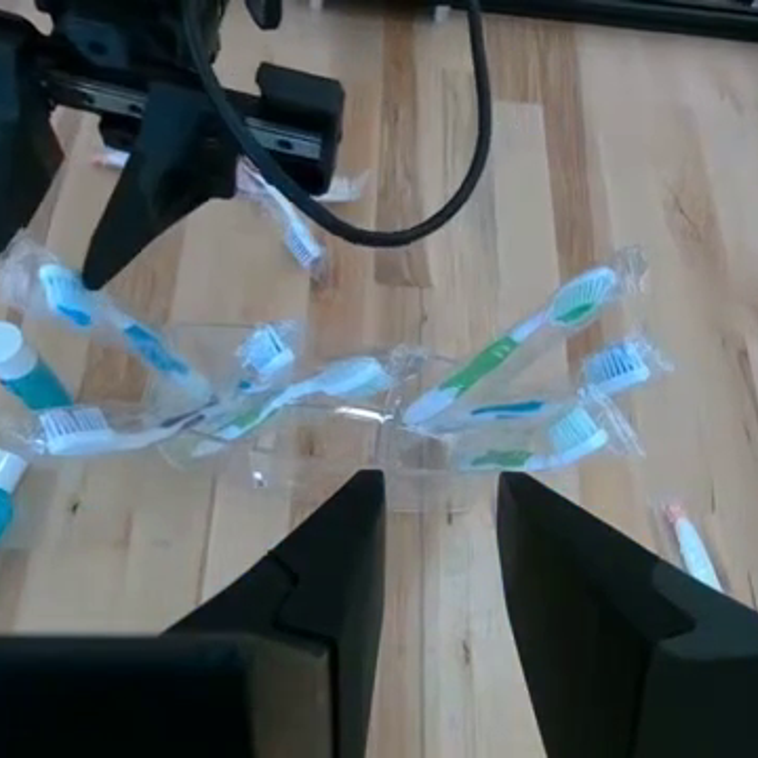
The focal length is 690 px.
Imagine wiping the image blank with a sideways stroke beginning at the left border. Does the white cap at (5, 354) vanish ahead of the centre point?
yes

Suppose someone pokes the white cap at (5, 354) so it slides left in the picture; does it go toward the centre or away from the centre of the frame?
away from the centre

